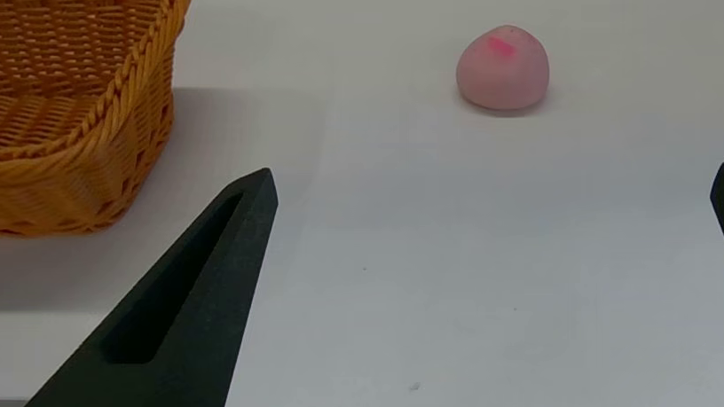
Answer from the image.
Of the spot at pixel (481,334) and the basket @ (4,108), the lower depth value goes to the spot at pixel (481,334).
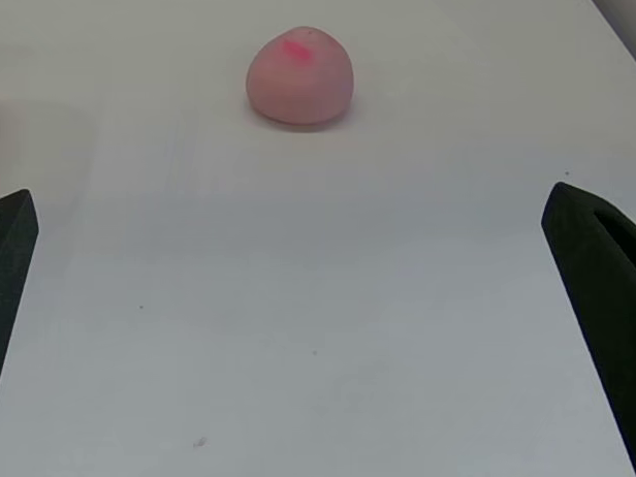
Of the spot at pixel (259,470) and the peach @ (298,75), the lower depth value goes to the spot at pixel (259,470).
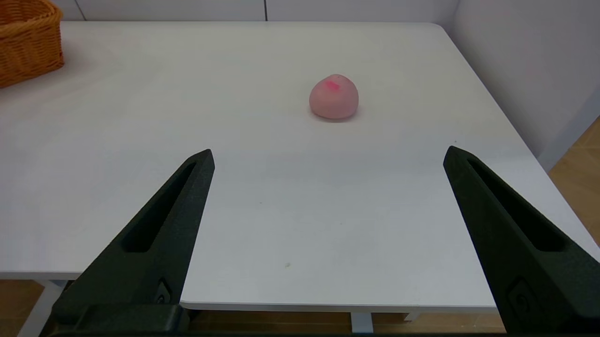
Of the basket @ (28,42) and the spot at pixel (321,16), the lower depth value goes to the basket @ (28,42).
